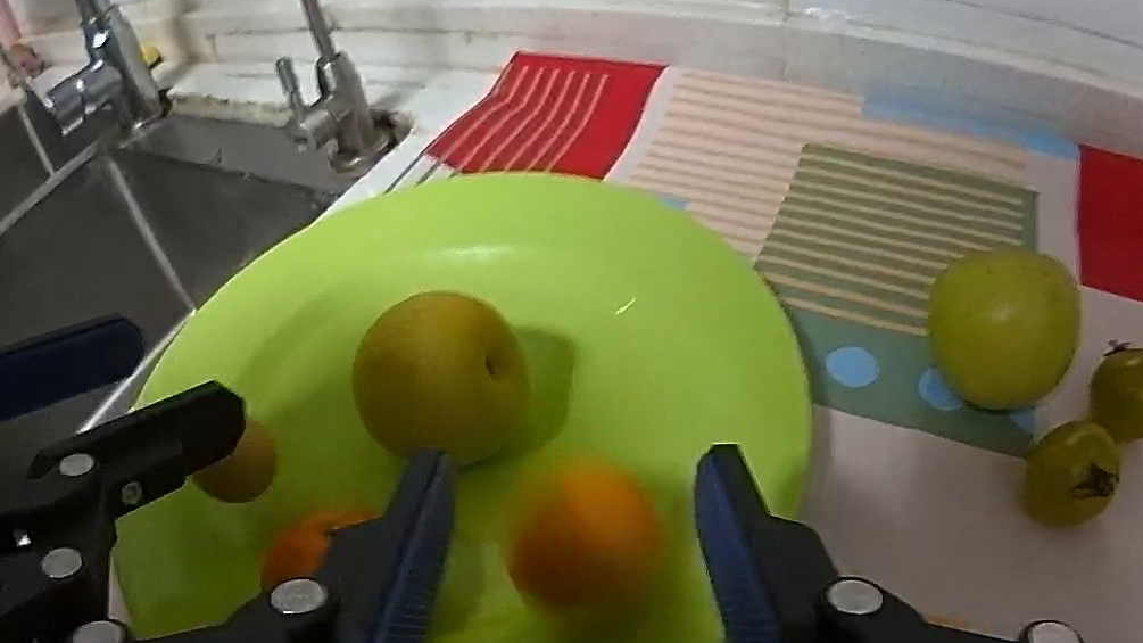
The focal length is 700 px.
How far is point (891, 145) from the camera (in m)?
0.285
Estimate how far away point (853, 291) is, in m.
0.235
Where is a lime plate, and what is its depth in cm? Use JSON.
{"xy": [655, 341], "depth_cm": 21.9}
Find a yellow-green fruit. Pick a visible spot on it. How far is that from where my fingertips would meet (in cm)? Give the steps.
Where the fingertips would meet: at (580, 467), depth ~ 12.9 cm
Yellow-green fruit: at (440, 367), depth ~ 17.5 cm
Forward = object depth - fingertip depth = 17.5 - 12.9 = 4.6 cm
Right of the fingertips ~ -3.5 cm
Down from the fingertips ~ -1.3 cm
Straight-line distance = sqrt(forward**2 + right**2 + down**2) = sqrt(4.6**2 + (-3.5)**2 + (-1.3)**2) = 5.9 cm
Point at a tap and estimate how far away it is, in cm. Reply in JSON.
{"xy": [339, 120], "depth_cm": 36.2}
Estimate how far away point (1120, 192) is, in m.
0.237
